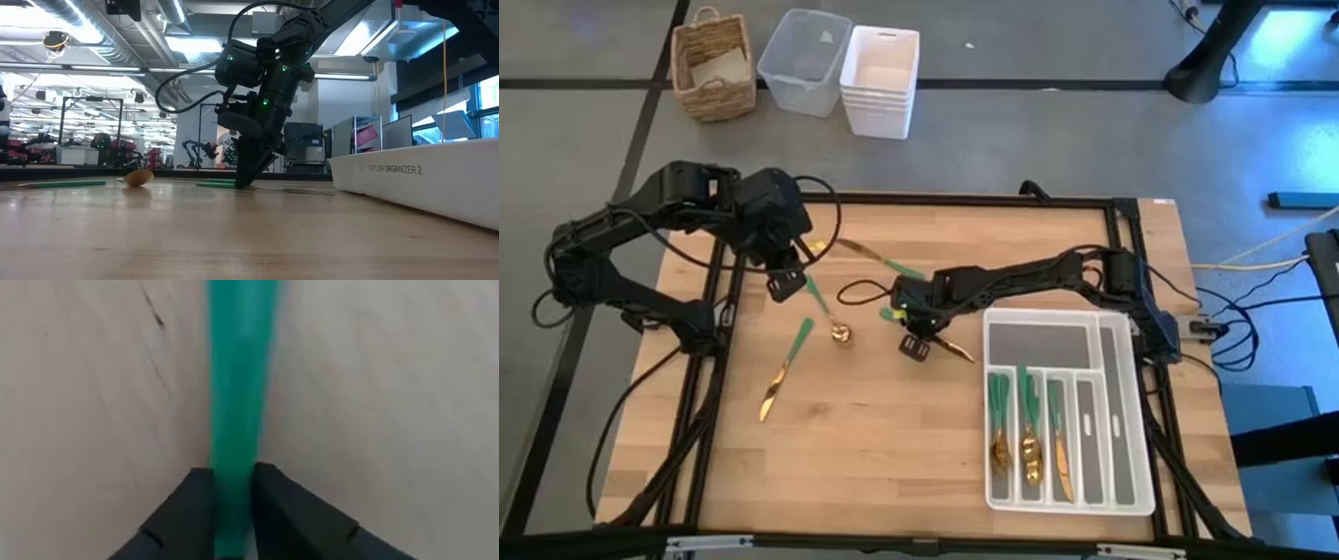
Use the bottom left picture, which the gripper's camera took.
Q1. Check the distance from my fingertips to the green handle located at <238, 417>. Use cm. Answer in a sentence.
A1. The green handle located at <238, 417> sits 2.5cm from the gripper's fingertips.

